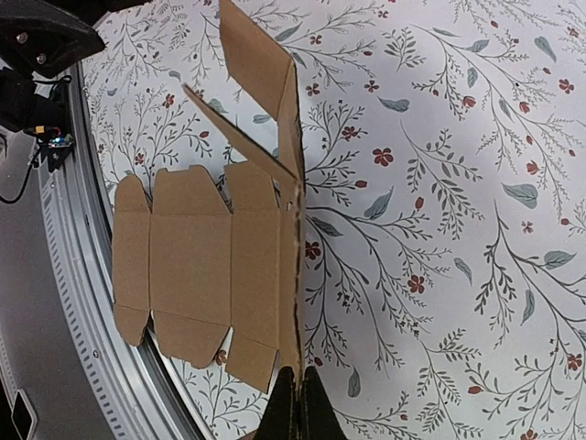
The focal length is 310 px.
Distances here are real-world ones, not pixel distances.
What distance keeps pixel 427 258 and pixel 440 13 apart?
243 millimetres

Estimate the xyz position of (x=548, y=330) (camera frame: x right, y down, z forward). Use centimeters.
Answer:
(20.1, 8.9, 18.0)

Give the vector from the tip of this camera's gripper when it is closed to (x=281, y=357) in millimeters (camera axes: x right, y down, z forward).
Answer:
(-12, 59, 142)

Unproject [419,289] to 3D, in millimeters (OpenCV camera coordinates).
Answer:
(95, 54, 221)

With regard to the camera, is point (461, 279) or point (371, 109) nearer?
point (461, 279)

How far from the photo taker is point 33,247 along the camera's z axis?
1.320 feet

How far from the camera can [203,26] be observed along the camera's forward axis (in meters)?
0.342

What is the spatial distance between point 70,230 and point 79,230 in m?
0.022

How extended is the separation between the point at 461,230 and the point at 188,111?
297 millimetres

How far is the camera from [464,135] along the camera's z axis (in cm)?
22.5

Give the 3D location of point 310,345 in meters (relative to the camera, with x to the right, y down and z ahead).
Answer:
(0.013, 0.103, 0.240)

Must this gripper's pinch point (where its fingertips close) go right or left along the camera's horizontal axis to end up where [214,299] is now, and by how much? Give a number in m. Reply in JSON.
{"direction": "left", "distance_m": 0.072}

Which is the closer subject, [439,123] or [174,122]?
[439,123]

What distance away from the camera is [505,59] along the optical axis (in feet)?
0.717

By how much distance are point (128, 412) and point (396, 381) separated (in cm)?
30.9

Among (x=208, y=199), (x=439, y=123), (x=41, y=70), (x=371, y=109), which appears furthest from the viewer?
(x=208, y=199)

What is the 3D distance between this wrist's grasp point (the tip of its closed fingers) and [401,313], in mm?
154

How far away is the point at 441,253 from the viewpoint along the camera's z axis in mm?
219

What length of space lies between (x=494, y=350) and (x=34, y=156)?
28.47 inches

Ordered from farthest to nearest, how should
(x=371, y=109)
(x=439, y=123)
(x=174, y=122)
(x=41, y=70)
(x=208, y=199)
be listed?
(x=174, y=122) > (x=208, y=199) > (x=371, y=109) > (x=439, y=123) > (x=41, y=70)

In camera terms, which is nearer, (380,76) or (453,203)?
(453,203)

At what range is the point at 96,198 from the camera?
0.356 metres

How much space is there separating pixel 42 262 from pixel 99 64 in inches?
13.47

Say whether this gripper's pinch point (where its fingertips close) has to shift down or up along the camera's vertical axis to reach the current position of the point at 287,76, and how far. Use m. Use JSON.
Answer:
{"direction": "up", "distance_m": 0.120}

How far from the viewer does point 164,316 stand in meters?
0.280

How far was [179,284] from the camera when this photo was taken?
0.277 meters

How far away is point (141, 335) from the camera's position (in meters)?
0.289
